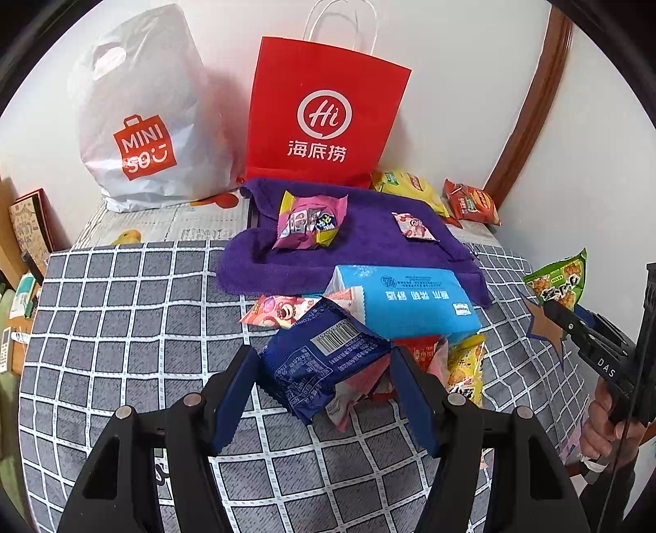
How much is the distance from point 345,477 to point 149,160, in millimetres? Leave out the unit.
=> 437
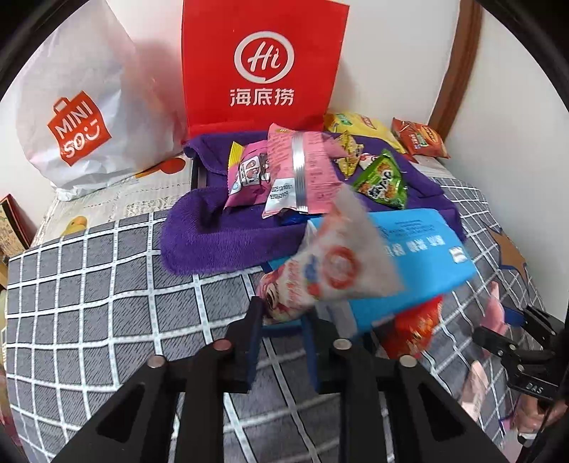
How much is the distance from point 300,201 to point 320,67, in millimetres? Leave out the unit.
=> 244
